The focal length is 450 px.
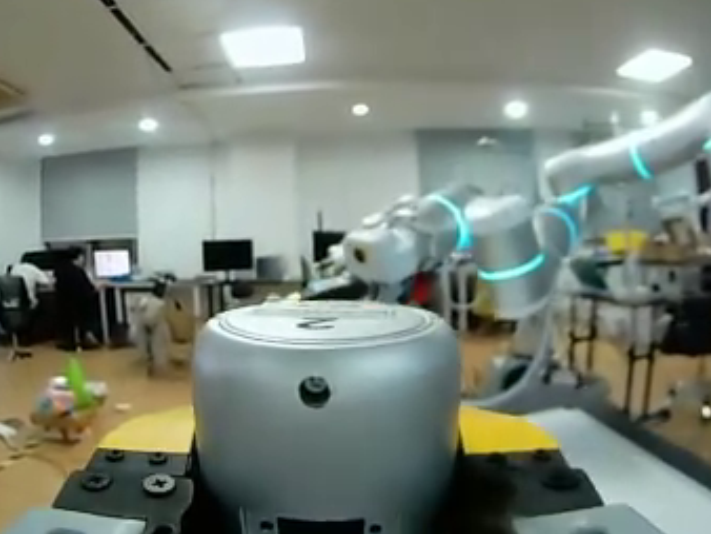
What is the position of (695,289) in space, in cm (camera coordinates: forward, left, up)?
(390.2, -376.9, -36.1)

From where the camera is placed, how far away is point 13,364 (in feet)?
11.111

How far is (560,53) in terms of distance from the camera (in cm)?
327.4

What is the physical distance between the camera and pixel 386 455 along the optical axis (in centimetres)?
7.2

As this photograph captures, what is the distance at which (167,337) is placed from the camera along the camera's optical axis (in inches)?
137.56

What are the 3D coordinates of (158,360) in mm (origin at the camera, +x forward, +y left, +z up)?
(3497, 1660, -833)

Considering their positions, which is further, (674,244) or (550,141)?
(550,141)

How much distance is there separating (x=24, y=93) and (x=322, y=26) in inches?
110.25

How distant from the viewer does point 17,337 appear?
400.2 centimetres

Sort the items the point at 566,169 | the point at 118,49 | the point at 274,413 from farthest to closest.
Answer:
the point at 118,49, the point at 566,169, the point at 274,413

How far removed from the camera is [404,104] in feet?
14.507

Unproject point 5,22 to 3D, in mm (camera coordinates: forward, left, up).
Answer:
(1860, 2249, 1504)

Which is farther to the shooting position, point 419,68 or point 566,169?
point 419,68

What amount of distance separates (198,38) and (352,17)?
1125mm

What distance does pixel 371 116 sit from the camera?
4.732 m

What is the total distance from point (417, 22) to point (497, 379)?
8.023 feet

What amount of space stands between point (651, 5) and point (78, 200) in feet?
20.405

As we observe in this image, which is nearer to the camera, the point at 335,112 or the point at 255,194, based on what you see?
the point at 335,112

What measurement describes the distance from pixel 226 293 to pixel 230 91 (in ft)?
7.223

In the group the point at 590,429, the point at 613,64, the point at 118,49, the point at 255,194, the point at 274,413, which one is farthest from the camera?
the point at 255,194

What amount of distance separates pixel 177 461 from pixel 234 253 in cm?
500.9

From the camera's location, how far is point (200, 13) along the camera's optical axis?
7.943ft

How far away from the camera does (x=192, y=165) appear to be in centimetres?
497.6
